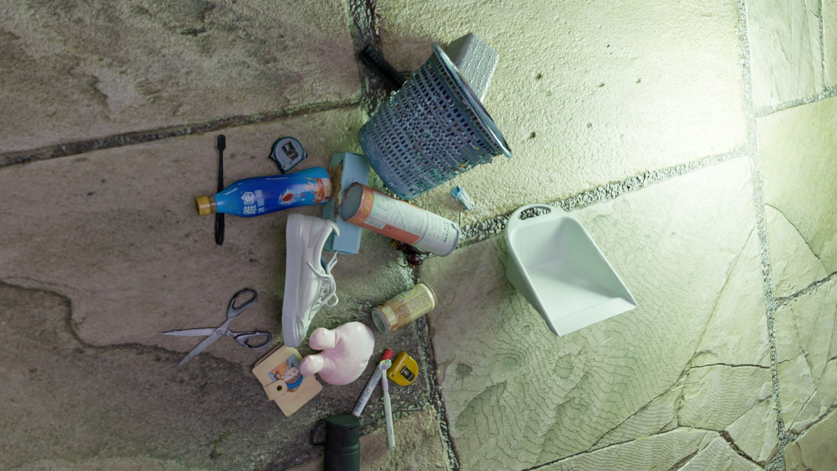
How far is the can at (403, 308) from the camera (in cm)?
113.3
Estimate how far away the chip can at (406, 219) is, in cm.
103.3
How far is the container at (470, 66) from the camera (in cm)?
114.5
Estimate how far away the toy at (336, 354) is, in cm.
105.9
